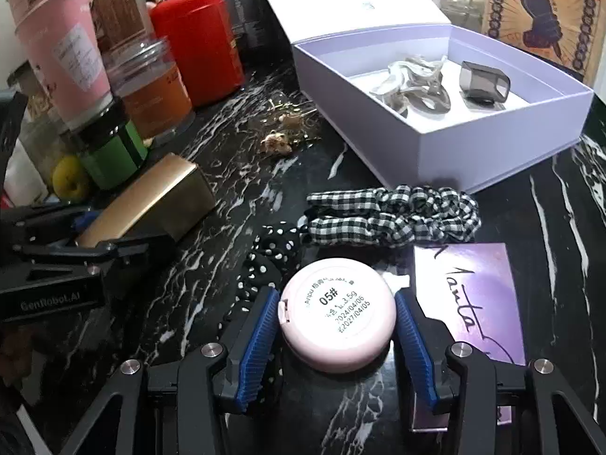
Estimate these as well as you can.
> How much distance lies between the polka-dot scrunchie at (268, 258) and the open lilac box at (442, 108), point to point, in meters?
That's roughly 0.203 m.
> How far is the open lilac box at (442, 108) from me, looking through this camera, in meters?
0.236 m or so.
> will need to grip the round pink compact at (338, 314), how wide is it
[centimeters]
Just about 4.7 cm.
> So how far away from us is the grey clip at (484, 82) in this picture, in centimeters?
The grey clip at (484, 82) sits about 22.6 cm away.
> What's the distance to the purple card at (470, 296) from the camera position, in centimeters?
Somewhere near 11.5 cm.
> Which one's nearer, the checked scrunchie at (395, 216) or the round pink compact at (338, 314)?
The closer one is the round pink compact.
